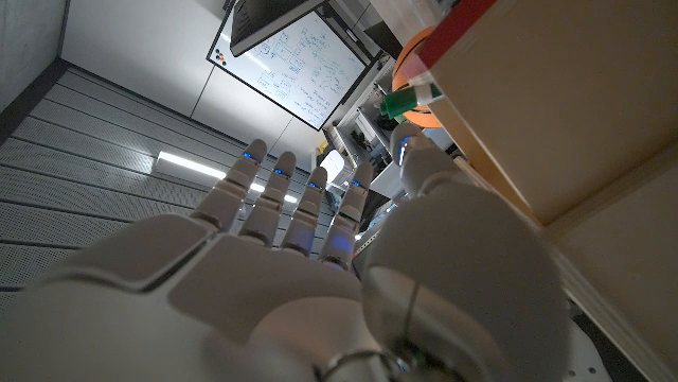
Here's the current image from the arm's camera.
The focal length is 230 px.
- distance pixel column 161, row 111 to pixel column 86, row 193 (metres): 1.0
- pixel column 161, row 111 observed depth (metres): 2.1
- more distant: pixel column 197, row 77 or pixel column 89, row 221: pixel column 197, row 77
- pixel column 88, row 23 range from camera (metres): 1.6
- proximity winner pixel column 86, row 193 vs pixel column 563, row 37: pixel column 563, row 37
